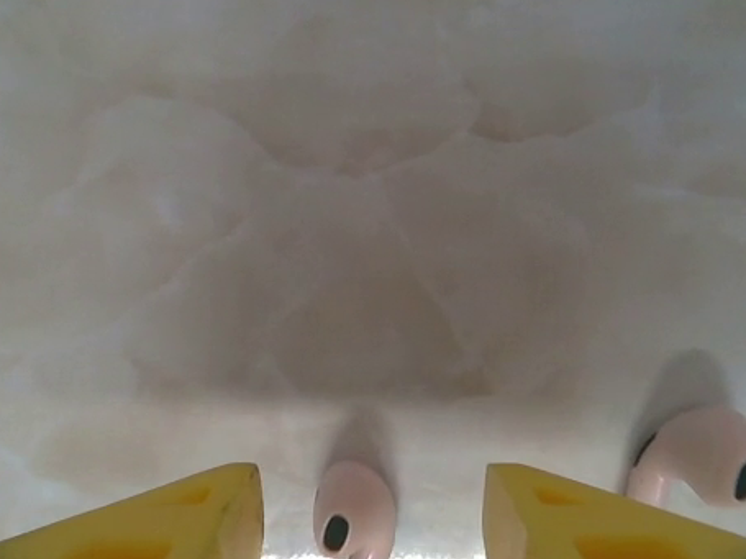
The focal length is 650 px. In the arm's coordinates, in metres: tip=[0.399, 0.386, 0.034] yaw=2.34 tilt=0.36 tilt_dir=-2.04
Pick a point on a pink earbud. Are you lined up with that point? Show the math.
Pink earbud: at (356, 513)
Spot straight below the gripper: (387, 435)
Error right in the picture ≈ -0.004 m
Error up in the picture ≈ -0.009 m
Picture right, in the arm's axes = (cos(yaw), sin(yaw)) = (cos(2.34), sin(2.34)) = (-0.696, 0.718)
Picture up, in the arm's axes = (-sin(yaw), cos(yaw)) = (-0.718, -0.696)
Move = error right × picture right + error up × picture up = -0.004 × (-0.696, 0.718) + (-0.009) × (-0.718, -0.696) = (0.009, 0.003) m
New position = tip + move = (0.399, 0.386) + (0.009, 0.003) = (0.408, 0.389) m
Length of the move = √(0.009² + 0.003²) = 0.009 m
Lined up (within 0.02 m)? 0.009 < 0.02, so yes
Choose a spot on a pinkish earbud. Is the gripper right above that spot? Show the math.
Pinkish earbud: at (705, 448)
Spot straight below the gripper: (387, 435)
Error right in the picture ≈ 0.051 m
Error up in the picture ≈ 0.004 m
Picture right, in the arm's axes = (cos(yaw), sin(yaw)) = (cos(2.34), sin(2.34)) = (-0.696, 0.718)
Picture up, in the arm's axes = (-sin(yaw), cos(yaw)) = (-0.718, -0.696)
Move = error right × picture right + error up × picture up = 0.051 × (-0.696, 0.718) + 0.004 × (-0.718, -0.696) = (-0.038, 0.034) m
New position = tip + move = (0.399, 0.386) + (-0.038, 0.034) = (0.361, 0.420) m
Length of the move = √((-0.038)² + 0.034²) = 0.051 m
Lined up (within 0.02 m)? 0.051 ≥ 0.02, so no
